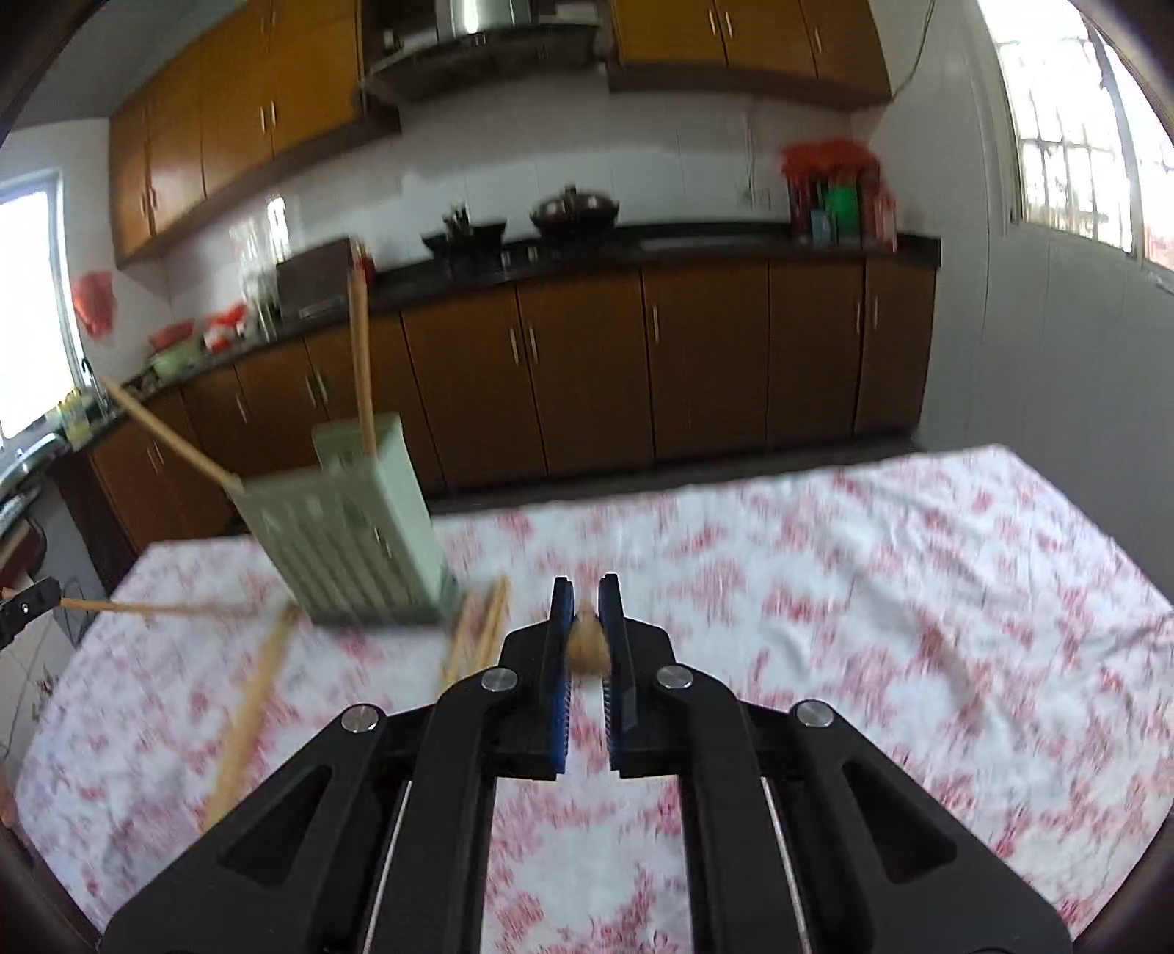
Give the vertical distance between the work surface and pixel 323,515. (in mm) 110
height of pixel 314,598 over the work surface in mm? 33
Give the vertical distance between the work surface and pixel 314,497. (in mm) 125
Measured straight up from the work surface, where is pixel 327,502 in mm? 120
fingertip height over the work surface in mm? 143
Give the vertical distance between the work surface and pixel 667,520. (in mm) 0
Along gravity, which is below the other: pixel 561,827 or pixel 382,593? pixel 561,827
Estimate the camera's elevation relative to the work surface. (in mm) 241
